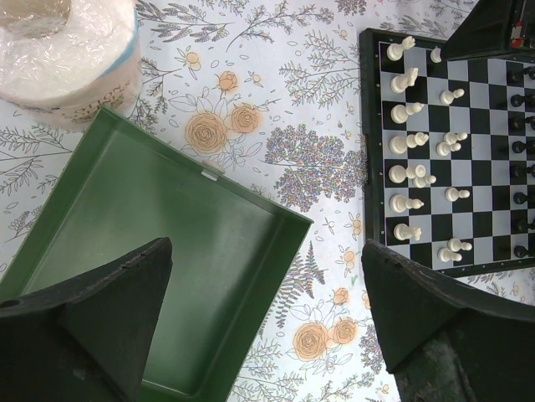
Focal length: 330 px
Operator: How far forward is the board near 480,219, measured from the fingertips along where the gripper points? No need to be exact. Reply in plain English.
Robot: 0.16 m from the fingertips.
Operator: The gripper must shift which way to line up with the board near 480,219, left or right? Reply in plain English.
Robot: Right, that's it.
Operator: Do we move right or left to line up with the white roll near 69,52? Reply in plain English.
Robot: Left!
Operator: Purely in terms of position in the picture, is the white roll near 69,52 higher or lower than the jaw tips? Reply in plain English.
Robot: The white roll near 69,52 is higher in the picture.
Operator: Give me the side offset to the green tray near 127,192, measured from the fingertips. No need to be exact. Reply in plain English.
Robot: About 0.12 m left, I think.
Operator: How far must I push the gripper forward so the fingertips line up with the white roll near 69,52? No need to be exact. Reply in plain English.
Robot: That'd be 0.10 m.
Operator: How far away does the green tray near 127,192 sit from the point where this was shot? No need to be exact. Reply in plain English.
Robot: I'd estimate 0.29 m.
